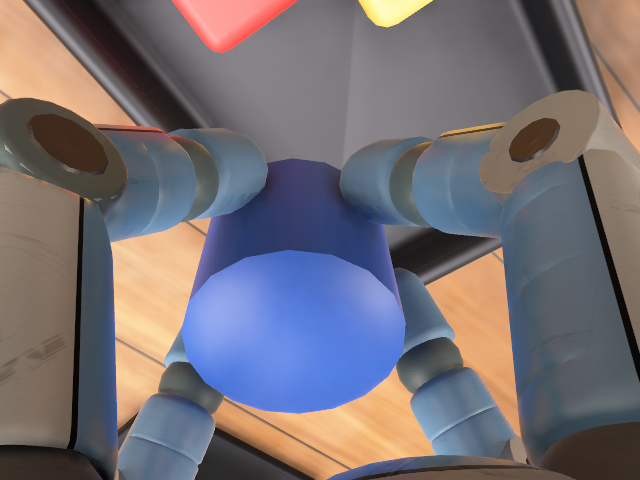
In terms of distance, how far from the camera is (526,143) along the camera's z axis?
0.086 m

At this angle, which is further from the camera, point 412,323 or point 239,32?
point 239,32

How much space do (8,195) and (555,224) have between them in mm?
71

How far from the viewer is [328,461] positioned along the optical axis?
49.7cm

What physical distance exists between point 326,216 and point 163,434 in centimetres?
7.0

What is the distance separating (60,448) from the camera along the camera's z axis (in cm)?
5.4

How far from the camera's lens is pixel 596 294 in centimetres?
6.0

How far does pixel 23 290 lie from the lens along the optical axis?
2.37 inches

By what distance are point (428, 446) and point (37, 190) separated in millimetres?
480

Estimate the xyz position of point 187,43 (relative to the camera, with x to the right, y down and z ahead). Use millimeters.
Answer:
(-68, -101, 277)

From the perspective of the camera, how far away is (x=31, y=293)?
0.060m

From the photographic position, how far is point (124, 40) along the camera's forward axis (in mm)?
270

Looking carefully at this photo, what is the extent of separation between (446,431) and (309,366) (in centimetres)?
4.1

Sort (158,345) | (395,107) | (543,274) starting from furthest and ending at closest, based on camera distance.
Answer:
1. (158,345)
2. (395,107)
3. (543,274)

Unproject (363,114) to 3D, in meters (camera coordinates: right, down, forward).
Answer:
(0.024, -0.070, 0.301)

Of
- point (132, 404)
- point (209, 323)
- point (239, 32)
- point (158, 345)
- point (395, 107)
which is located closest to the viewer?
point (209, 323)

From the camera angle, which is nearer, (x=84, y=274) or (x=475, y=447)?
(x=84, y=274)

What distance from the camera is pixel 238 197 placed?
130 mm

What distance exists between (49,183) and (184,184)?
0.034m

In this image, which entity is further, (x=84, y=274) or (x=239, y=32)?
(x=239, y=32)

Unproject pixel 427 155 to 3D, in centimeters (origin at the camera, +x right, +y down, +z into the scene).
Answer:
(2.2, -1.7, 10.9)

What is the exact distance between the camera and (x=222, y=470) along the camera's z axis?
47.9 cm

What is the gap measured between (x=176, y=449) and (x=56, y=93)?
0.238 m
